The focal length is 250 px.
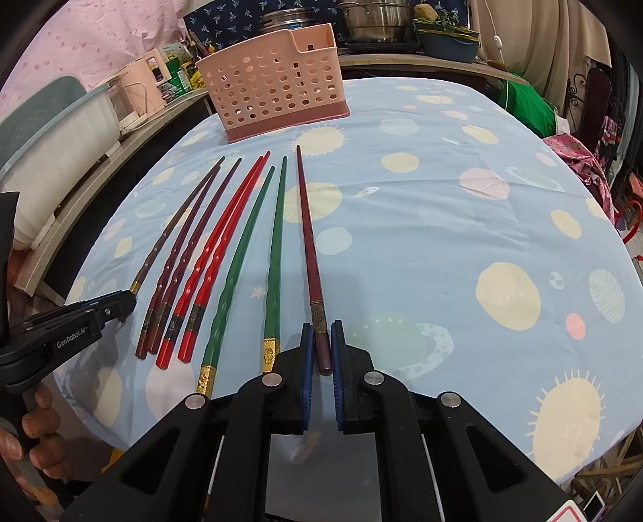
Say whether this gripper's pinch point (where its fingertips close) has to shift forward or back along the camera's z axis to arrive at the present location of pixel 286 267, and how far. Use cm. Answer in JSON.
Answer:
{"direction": "forward", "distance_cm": 3.3}

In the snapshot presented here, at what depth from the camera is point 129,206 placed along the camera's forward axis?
0.983ft

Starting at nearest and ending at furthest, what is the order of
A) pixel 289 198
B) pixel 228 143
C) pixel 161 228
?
1. pixel 289 198
2. pixel 161 228
3. pixel 228 143

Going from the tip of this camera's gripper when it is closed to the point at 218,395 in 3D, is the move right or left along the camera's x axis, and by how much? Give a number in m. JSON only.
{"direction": "left", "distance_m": 0.059}

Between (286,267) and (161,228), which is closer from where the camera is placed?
(286,267)

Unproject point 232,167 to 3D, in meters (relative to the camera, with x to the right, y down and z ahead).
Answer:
(-0.109, -0.123, 0.268)

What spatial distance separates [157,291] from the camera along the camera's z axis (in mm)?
170

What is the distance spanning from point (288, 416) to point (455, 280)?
0.387 ft

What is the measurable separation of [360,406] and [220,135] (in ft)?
1.480

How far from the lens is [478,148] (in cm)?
20.5

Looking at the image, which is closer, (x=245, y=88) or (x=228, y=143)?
(x=245, y=88)

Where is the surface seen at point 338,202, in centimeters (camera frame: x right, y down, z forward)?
(1.2, -5.3, 19.0)

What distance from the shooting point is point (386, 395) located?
0.064 metres

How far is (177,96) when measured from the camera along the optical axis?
671 millimetres

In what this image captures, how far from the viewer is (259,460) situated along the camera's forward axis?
0.042 meters

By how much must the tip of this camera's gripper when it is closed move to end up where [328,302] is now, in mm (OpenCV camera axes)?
(2, -18, 12)

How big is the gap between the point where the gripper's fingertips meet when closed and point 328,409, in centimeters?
3.8

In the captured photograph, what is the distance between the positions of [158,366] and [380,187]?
21.4 cm

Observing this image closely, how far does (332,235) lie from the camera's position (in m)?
0.171

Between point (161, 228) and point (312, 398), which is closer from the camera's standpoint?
point (312, 398)

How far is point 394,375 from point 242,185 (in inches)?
8.53

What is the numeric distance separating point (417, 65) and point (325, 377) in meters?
0.886

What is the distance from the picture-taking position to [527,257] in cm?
12.7

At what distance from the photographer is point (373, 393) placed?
2.63 inches

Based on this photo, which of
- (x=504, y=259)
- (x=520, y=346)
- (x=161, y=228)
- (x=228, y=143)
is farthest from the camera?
(x=228, y=143)

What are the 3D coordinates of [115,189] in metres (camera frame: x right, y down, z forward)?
(-0.614, -0.238, 0.517)

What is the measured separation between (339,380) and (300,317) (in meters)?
0.067
